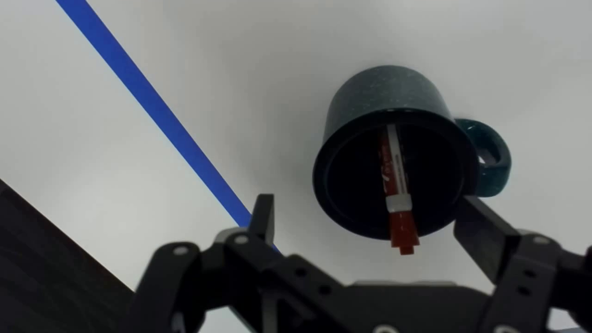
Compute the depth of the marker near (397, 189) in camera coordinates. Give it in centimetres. About 22.5 cm.
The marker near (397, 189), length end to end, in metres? About 0.080 m.
